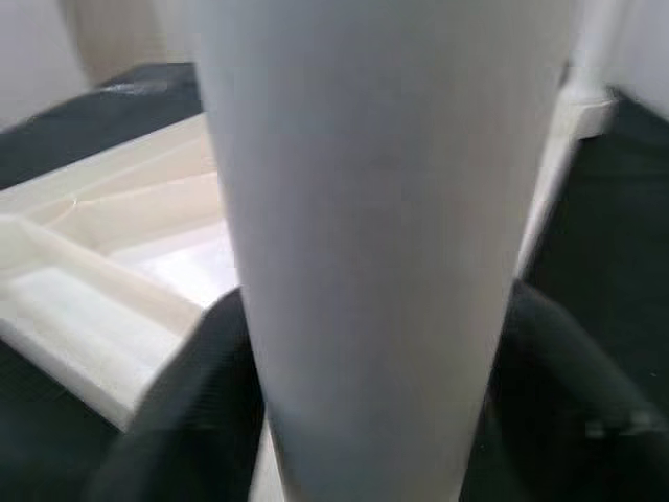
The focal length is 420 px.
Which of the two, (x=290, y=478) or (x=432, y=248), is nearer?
(x=432, y=248)

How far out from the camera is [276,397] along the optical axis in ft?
0.209

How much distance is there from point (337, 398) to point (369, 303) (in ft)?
0.051

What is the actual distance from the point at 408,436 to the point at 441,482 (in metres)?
0.016

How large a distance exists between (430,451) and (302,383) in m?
0.023

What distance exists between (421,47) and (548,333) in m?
0.047

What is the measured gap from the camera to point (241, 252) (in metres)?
0.056

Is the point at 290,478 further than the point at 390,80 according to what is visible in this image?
Yes

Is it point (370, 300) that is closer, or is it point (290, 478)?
point (370, 300)

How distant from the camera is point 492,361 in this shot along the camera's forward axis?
67 mm

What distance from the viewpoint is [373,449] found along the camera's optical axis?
0.061 m

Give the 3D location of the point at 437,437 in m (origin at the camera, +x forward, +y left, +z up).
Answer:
(0.063, -0.015, -0.028)

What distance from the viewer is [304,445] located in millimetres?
65

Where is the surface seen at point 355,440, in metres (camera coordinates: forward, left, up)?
(0.061, -0.003, -0.028)

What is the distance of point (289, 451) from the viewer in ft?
0.224

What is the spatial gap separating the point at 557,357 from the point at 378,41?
50 mm

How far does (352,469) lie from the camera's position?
6.3cm

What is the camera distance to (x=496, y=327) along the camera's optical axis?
6.1cm

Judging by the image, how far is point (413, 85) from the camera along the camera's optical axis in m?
0.045

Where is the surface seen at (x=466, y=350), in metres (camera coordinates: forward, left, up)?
(0.058, -0.018, -0.014)
